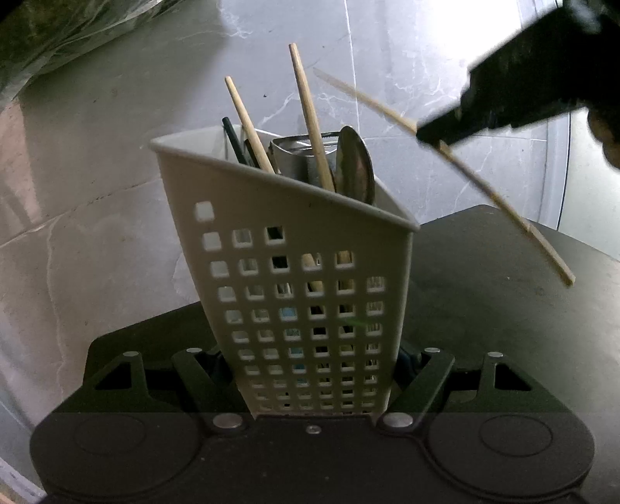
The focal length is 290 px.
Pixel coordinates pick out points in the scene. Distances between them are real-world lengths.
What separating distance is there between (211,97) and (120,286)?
8.47 inches

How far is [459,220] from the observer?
446mm

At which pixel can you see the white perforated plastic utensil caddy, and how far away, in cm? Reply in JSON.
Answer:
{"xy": [295, 295], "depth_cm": 8.6}

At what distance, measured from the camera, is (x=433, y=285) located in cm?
29.8

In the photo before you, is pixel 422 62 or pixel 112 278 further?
pixel 422 62

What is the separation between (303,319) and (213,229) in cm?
3.9

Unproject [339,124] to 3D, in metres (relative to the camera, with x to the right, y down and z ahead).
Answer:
(0.026, -0.160, 0.308)

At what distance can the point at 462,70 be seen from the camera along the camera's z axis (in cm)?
35.9

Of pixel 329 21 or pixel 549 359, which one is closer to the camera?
pixel 549 359

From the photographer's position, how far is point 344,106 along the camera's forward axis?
11.87 inches

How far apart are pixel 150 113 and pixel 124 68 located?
0.195 feet

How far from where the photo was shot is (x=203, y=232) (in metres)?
0.076

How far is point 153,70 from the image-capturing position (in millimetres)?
194

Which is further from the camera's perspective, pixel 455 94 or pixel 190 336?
pixel 455 94

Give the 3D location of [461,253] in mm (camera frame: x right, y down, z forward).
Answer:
(191, -13, 351)

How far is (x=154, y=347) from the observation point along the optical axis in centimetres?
24.4

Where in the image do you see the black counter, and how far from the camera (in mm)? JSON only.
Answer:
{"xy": [504, 310], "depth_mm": 247}

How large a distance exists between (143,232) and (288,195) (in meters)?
0.246

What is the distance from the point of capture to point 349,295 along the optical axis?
86mm
